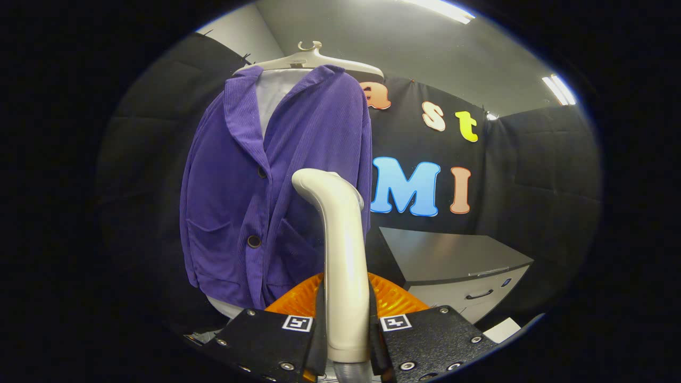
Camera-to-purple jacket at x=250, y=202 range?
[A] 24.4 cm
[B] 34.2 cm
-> [A]
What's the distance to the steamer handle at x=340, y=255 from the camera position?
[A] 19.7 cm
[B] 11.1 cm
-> [B]
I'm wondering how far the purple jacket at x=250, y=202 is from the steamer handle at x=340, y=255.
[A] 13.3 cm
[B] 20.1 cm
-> [B]
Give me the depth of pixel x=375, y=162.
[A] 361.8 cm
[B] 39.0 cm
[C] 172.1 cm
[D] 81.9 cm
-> [D]
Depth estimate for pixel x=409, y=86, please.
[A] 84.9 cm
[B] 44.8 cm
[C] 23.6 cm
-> [A]
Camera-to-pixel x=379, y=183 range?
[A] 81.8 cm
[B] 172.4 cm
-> [A]
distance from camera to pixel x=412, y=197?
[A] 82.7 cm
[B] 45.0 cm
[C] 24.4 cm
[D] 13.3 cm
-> [A]
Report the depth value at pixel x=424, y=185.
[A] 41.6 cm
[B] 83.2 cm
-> [B]
